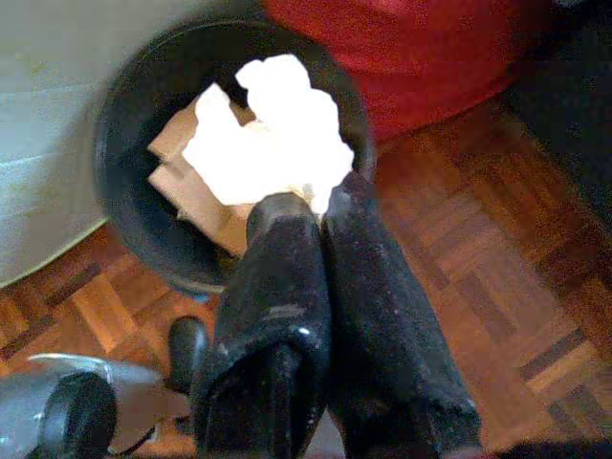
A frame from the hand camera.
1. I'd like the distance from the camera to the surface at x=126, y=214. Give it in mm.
About 446 mm
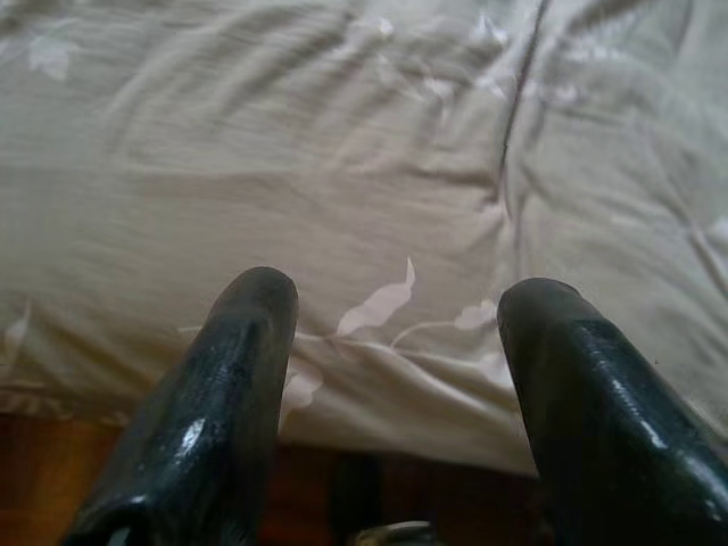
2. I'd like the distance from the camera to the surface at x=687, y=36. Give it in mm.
About 378 mm
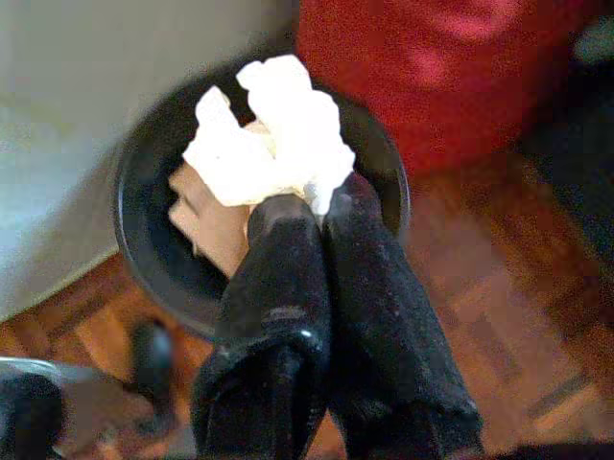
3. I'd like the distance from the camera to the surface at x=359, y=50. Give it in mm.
About 336 mm
